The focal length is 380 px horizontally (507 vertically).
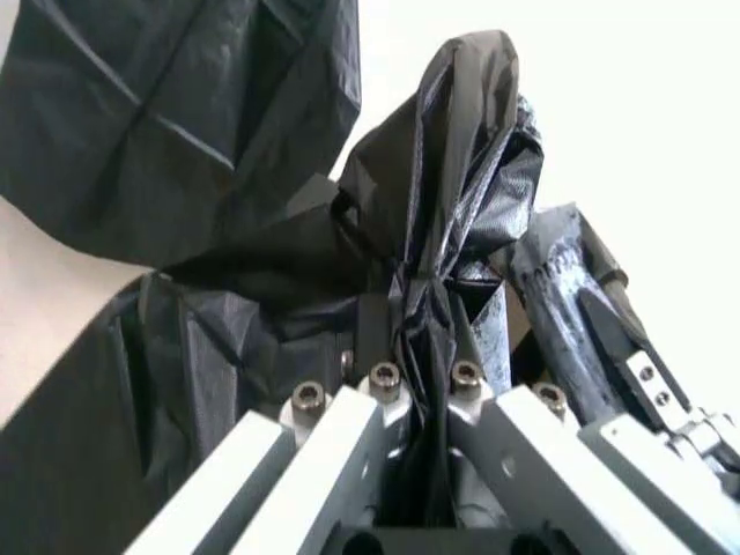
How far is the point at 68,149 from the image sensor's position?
1.038ft

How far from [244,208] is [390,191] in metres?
0.31

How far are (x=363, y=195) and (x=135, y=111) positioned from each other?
28.8 centimetres

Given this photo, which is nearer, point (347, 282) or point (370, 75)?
point (347, 282)

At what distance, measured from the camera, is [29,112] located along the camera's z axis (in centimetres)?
30.3

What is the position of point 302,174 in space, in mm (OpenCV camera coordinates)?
(-72, -89, 422)

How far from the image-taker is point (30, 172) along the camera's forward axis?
0.31 metres

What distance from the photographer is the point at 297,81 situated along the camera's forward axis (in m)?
0.38

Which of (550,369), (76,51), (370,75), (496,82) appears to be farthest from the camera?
(370,75)

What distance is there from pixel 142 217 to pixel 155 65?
0.11m

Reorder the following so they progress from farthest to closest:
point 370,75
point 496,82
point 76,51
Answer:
point 370,75 → point 76,51 → point 496,82

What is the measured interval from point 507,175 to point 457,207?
2.6 centimetres

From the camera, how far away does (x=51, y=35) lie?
0.964ft

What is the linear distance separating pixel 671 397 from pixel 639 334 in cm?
2.9

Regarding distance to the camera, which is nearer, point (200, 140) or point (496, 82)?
point (496, 82)

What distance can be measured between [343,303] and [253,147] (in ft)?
0.93

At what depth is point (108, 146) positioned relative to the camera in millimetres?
326

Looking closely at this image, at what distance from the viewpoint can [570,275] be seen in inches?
8.75

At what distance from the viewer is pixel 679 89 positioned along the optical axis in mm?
477

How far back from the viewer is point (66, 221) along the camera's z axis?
0.34 meters

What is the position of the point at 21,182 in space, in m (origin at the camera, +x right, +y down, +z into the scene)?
(-0.289, -0.062, 0.314)

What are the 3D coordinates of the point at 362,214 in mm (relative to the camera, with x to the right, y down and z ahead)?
(-1, -18, 134)

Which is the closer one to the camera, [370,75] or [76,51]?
[76,51]
